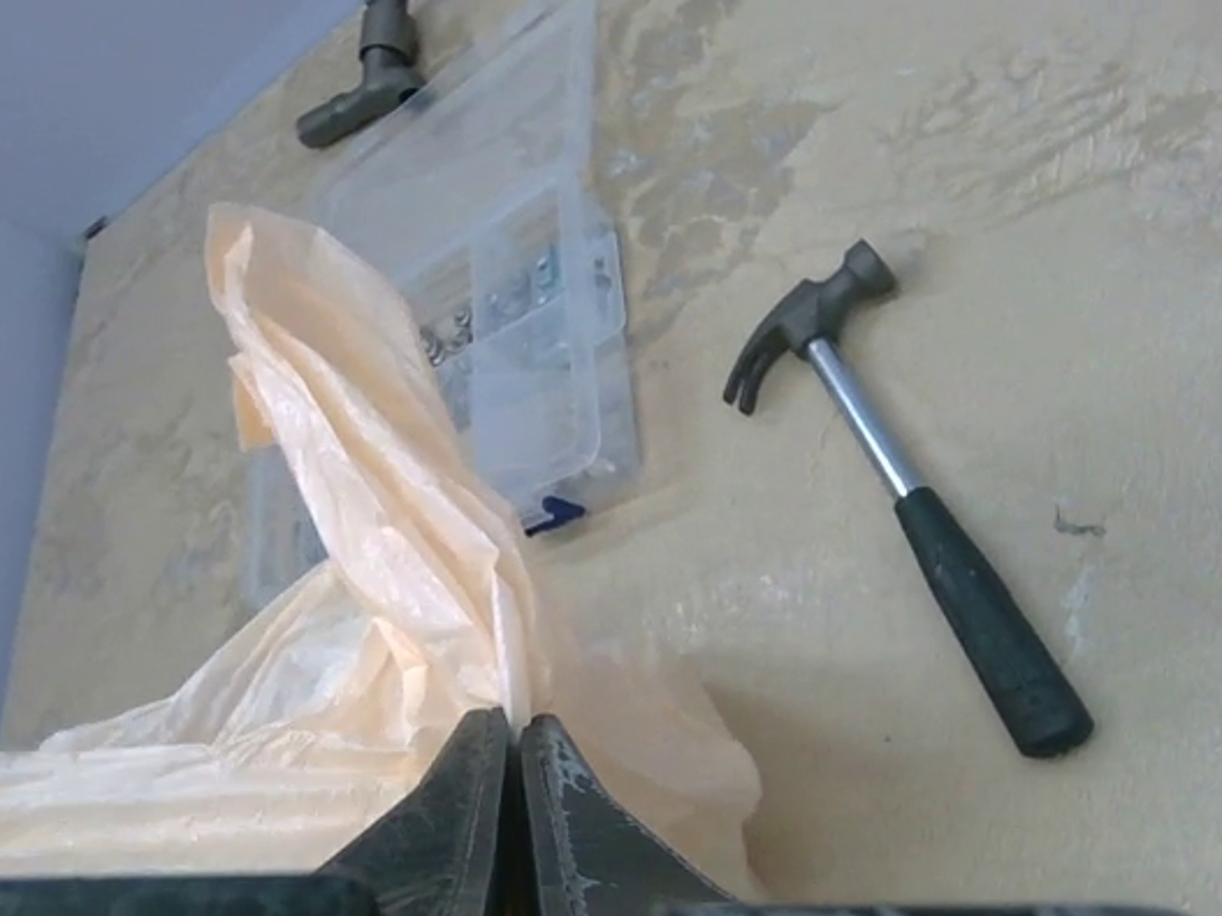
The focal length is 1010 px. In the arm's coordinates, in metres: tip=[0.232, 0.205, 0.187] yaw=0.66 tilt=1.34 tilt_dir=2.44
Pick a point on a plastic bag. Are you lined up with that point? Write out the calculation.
Plastic bag: pixel (242, 775)
Where the gripper would land if lowered vertically: (956, 876)
Gap right in the picture: about -0.051 m
Gap up in the picture: about 0.001 m
Picture right, in the arm's axes = (cos(yaw), sin(yaw)) = (cos(0.66), sin(0.66)) = (0.790, 0.613)
Picture up, in the arm's axes = (-sin(yaw), cos(yaw)) = (-0.613, 0.790)
Move = gap right * picture right + gap up * picture up = -0.051 * (0.790, 0.613) + 0.001 * (-0.613, 0.790) = (-0.041, -0.030) m
New position = tip + move = (0.232, 0.205) + (-0.041, -0.030) = (0.191, 0.175) m
Distance to move = sqrt((-0.041)^2 + (-0.030)^2) = 0.051 m
Lined up (within 0.02 m)? 0.051 >= 0.02, so no
